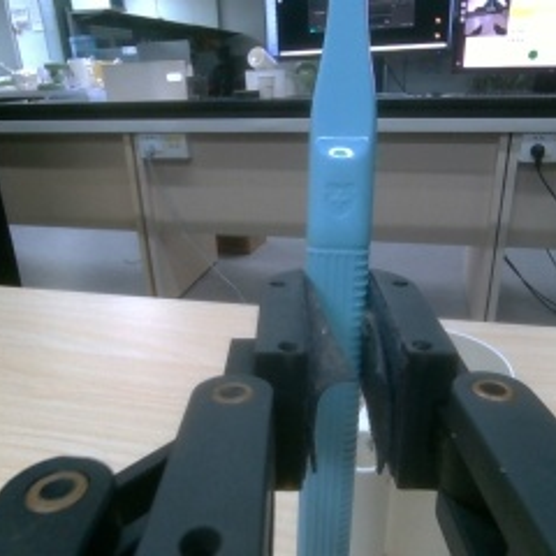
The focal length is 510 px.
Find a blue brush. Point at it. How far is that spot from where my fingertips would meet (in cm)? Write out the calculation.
Where the fingertips would meet: pixel (328, 307), depth ≈ 11.2 cm
Blue brush: pixel (341, 116), depth ≈ 8.8 cm
Forward = object depth − fingertip depth = 8.8 − 11.2 = -2.4 cm
Right of the fingertips ≈ 0.0 cm
Down from the fingertips ≈ -3.4 cm
Total distance = √(forward² + right² + down²) = √((-2.4)² + 0.0² + (-3.4)²) = 4.2 cm
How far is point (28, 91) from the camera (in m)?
1.74
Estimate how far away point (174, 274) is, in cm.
190.9
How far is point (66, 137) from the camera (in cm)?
164.7
